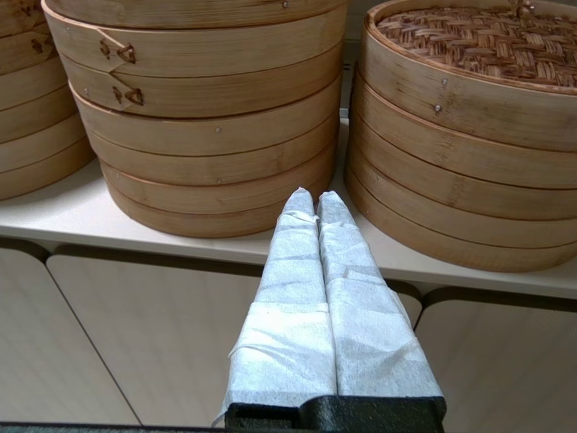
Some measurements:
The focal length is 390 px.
> If you measured from the camera, would the point at (184, 141) or the point at (71, 195) be closer? Answer in a sentence.
Checking the point at (184, 141) against the point at (71, 195), the one with less depth is the point at (184, 141).
> If you measured from the camera, would the point at (260, 184) or the point at (471, 169) be closer? Answer in a sentence.
Checking the point at (260, 184) against the point at (471, 169), the one with less depth is the point at (471, 169).
> If you measured from the camera, would the point at (314, 110) or the point at (279, 23) be closer? Answer in a sentence.
Checking the point at (314, 110) against the point at (279, 23), the one with less depth is the point at (279, 23).
> what depth is the point at (201, 157) at
Answer in a sentence.
The camera is separated from the point at (201, 157) by 0.327 m.
> Between the point at (279, 23) and the point at (471, 169), what's the distance? Answer in a sentence.
The point at (471, 169) lies at a distance from the point at (279, 23) of about 0.183 m.
> need distance the point at (71, 195) to the point at (201, 157)
Answer in a sentence.
The actual distance between the point at (71, 195) and the point at (201, 157) is close to 0.217 m.
